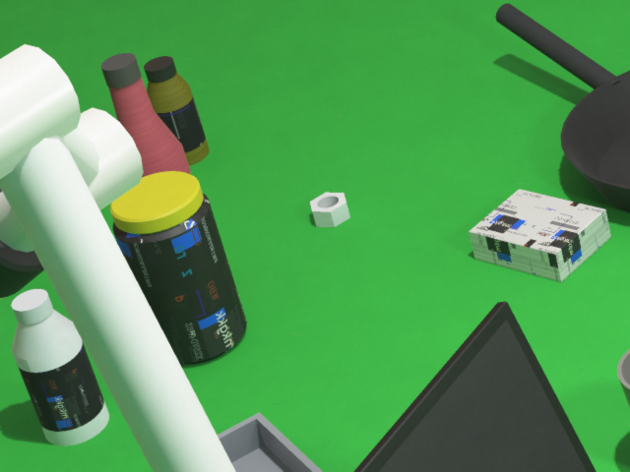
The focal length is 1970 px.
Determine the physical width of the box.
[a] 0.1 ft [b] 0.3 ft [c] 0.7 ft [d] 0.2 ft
[b]
